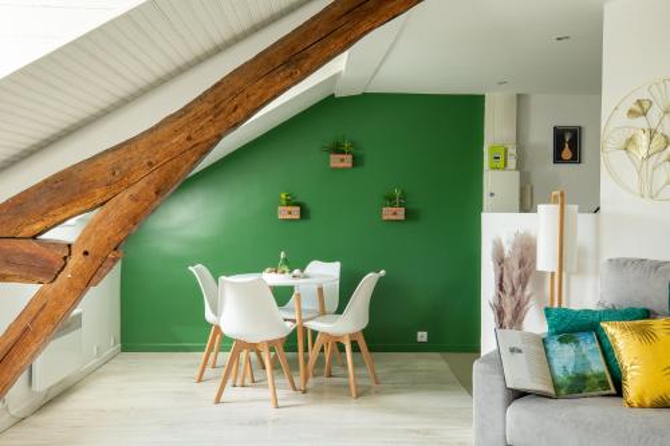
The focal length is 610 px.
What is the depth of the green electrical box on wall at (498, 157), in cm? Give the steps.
Opposite edges: (497, 144), (497, 170)
Real span: about 23.2 cm
Span in the image = 170 - 144 = 26 px
Depth = focal length * real span / span in the image = 610 * 23.2 / 26 = 544.3 cm
